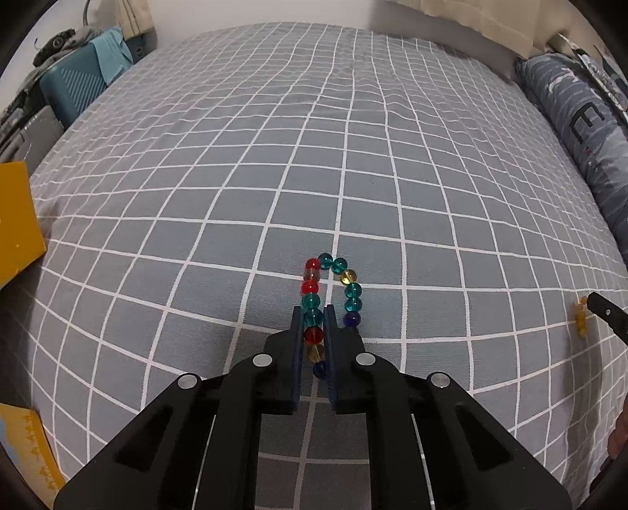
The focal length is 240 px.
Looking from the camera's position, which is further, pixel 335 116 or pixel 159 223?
pixel 335 116

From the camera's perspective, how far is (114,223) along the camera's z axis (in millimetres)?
171

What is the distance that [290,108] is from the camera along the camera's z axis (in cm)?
28.1

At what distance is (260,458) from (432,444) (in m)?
0.10

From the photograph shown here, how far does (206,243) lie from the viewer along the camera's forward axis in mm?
162

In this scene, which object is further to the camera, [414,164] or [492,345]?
[414,164]

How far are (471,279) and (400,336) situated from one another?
0.255 feet

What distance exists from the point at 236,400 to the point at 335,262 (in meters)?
0.11

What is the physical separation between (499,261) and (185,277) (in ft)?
0.82

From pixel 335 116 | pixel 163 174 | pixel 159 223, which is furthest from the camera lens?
pixel 335 116

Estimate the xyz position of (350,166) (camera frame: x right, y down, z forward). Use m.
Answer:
(0.036, -0.086, 0.215)

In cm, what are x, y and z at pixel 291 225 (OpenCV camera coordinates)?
(-1.5, -2.3, 17.3)

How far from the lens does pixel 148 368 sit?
0.11 m

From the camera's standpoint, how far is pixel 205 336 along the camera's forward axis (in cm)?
12.7

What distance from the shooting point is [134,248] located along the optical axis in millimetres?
156

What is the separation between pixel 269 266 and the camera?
0.15 meters

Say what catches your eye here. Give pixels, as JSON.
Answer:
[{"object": "multicolour bead bracelet", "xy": [332, 292]}]

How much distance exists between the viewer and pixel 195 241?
16.2 cm
